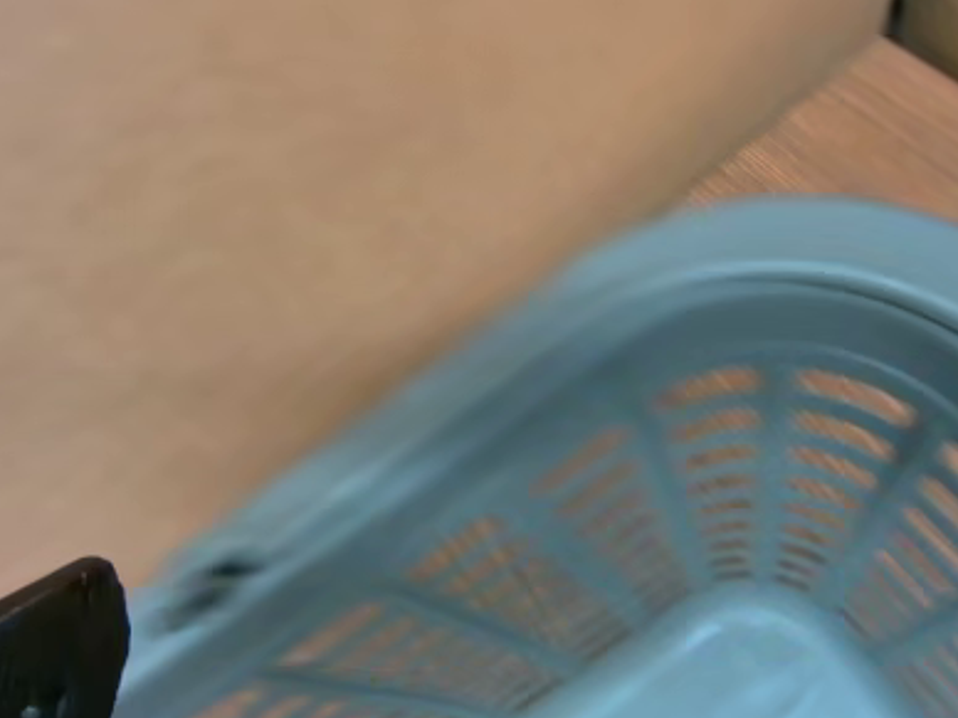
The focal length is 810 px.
tool tip to the basket at (618, 615), distance please
Answer: Approx. 24.4 cm
